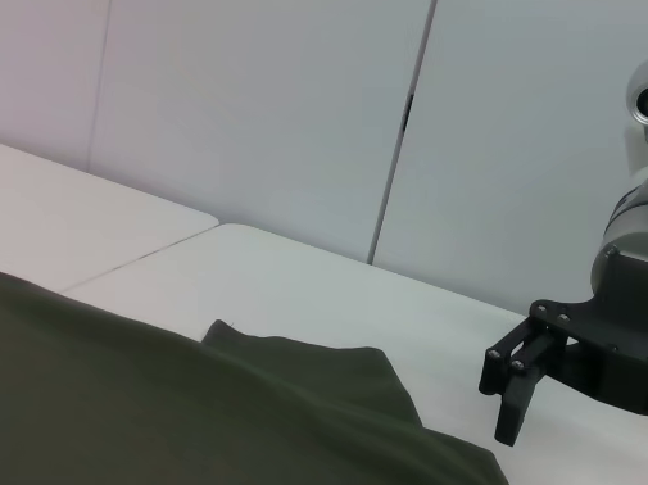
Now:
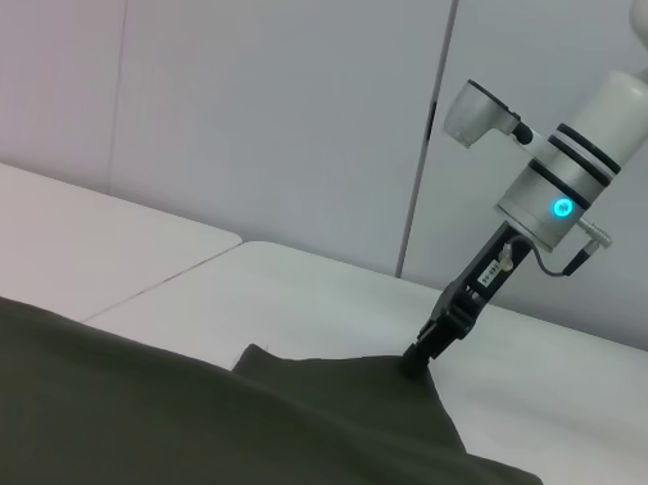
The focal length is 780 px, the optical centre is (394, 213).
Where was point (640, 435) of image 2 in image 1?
[591, 419]
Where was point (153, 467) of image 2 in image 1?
[124, 429]
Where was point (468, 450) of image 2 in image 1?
[425, 425]
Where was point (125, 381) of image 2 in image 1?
[99, 349]
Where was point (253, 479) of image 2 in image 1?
[219, 443]
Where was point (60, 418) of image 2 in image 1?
[36, 381]
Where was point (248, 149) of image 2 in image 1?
[227, 133]
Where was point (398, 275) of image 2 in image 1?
[369, 261]
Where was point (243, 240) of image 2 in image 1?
[219, 222]
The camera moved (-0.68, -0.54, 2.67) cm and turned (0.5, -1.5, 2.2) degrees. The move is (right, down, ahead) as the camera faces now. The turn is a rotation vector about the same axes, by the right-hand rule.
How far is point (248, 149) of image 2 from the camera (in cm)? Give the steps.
Same point in image 1: (227, 133)
Lens distortion: small
Corrected for the turn = (227, 133) rotated by (-0.5, 1.5, -2.2) degrees = (246, 146)
Disparity in y = 146 - 149 = -3 px, too small to triangulate
Depth by eye: about 91.4 cm
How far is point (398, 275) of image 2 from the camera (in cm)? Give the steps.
Same point in image 1: (369, 261)
Lens distortion: small
Corrected for the turn = (369, 261) rotated by (-0.5, 1.5, -2.2) degrees = (391, 268)
Disparity in x = 391 - 398 = -7 px, too small to triangulate
Depth by eye: about 89.7 cm
